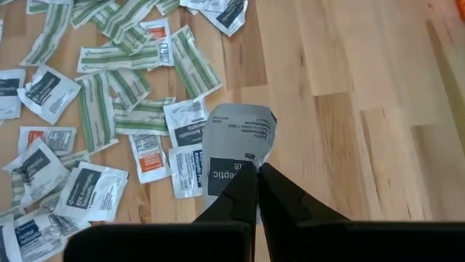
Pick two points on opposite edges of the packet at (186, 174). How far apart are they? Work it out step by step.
Real span: about 4.9 cm
Opposite edges: (184, 146), (189, 196)
Span in pixels = sqrt((189 - 184)^2 + (196 - 146)^2) = 50 px
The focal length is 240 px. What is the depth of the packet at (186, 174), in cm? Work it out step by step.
Distance from the camera = focal length * real span / span in pixels = 240 * 4.9 / 50 = 23.5 cm
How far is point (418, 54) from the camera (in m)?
0.247
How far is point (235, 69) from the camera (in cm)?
25.3
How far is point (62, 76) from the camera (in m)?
0.258
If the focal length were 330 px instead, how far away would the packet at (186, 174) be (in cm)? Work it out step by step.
Distance from the camera = focal length * real span / span in pixels = 330 * 4.9 / 50 = 32.3 cm
